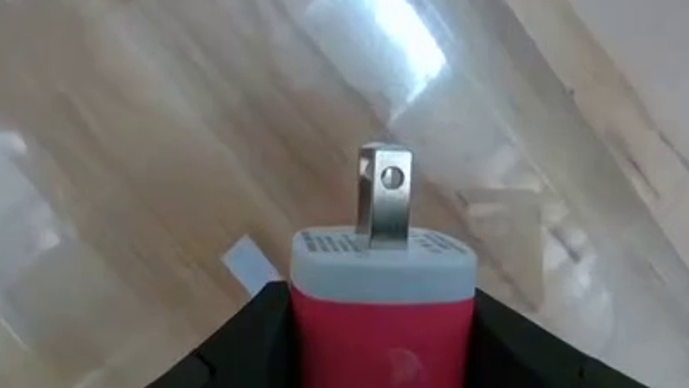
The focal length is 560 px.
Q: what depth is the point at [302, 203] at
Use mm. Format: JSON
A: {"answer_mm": 141}
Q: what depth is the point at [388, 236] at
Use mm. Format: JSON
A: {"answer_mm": 89}
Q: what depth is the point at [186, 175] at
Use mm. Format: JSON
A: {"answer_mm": 139}
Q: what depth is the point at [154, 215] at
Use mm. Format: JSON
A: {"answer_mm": 140}
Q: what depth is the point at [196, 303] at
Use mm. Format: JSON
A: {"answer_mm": 143}
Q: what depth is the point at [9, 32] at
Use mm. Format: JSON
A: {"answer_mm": 135}
